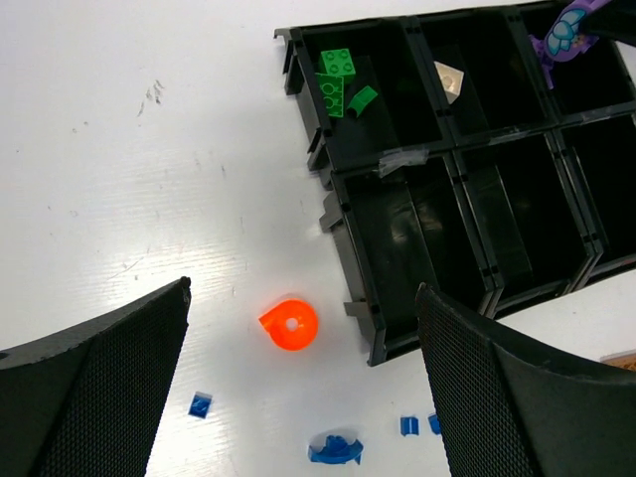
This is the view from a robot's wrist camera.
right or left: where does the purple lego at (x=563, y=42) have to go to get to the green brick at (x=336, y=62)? left
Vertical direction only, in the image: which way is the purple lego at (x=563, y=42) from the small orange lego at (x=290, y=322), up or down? up
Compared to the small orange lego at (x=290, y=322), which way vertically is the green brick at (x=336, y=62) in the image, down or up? up
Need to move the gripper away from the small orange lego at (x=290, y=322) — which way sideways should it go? right
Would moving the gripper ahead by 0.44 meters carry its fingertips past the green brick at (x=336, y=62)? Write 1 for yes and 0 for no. 1
